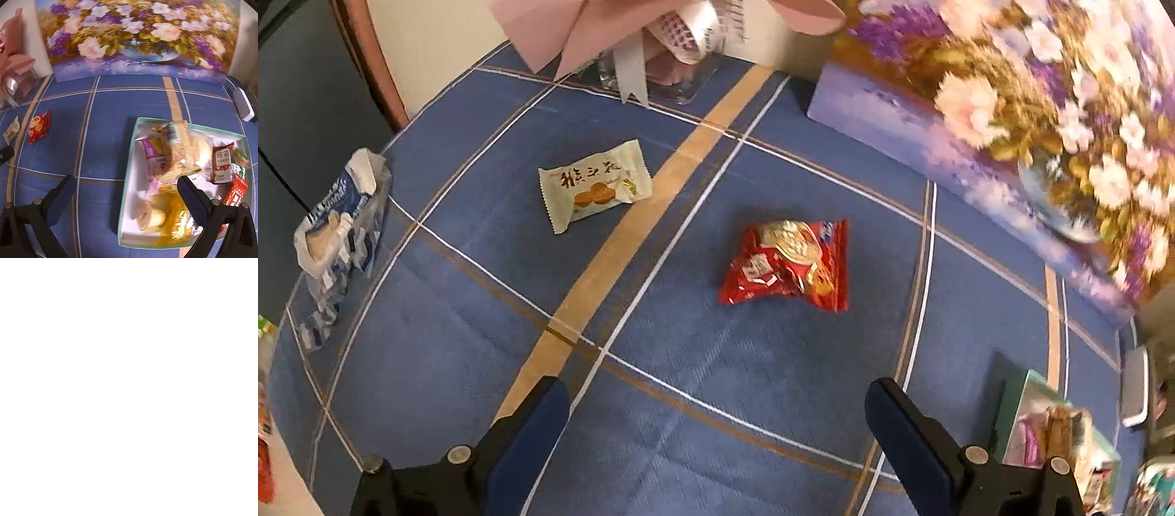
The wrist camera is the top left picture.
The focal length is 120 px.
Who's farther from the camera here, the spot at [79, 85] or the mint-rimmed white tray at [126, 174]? The spot at [79, 85]
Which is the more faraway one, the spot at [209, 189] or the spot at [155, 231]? The spot at [209, 189]
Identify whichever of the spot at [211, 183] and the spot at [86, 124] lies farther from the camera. The spot at [86, 124]
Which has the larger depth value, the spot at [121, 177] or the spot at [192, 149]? The spot at [121, 177]
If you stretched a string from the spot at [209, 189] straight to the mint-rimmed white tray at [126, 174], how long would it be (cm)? Approximately 17.2 cm
